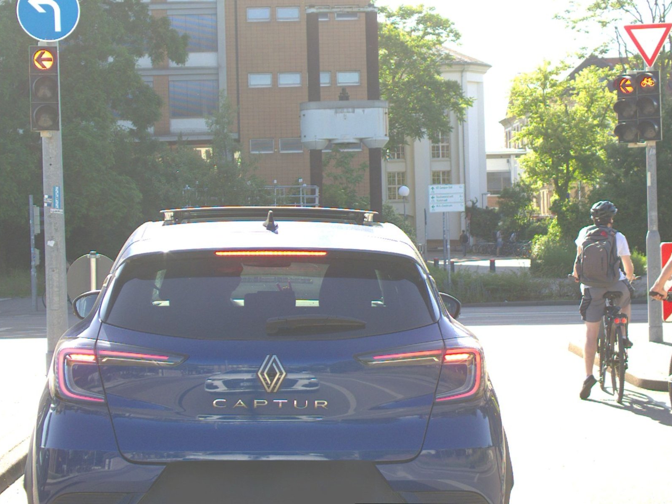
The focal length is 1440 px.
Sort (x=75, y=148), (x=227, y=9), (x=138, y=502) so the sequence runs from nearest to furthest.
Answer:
(x=138, y=502) < (x=75, y=148) < (x=227, y=9)

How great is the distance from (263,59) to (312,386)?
7543 cm

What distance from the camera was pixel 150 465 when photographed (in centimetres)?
484

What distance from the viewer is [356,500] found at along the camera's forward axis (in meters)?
4.85

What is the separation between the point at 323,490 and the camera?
4.90 meters

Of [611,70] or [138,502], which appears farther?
[611,70]

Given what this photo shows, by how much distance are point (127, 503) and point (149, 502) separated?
75mm

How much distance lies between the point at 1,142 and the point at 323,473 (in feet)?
161

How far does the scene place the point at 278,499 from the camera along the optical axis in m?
4.76

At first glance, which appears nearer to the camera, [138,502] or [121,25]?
[138,502]

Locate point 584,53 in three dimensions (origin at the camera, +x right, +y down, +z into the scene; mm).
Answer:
(12057, -9596, 70043)

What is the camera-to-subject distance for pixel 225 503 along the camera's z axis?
189 inches

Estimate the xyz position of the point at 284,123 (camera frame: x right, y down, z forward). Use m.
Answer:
(-2.85, -7.04, 79.46)

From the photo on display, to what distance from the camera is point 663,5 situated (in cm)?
6961

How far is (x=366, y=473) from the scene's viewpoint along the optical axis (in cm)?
486

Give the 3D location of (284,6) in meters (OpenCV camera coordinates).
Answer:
(-2.83, -13.47, 79.51)

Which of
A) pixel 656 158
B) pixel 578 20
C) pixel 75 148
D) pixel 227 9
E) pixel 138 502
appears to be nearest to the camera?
pixel 138 502

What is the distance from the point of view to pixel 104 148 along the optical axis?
52.5 metres

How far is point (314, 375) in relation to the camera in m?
4.84

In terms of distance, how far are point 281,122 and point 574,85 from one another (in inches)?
673

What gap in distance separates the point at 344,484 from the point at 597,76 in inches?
2973

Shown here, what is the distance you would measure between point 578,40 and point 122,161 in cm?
2863

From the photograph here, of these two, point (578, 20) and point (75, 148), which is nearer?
point (75, 148)
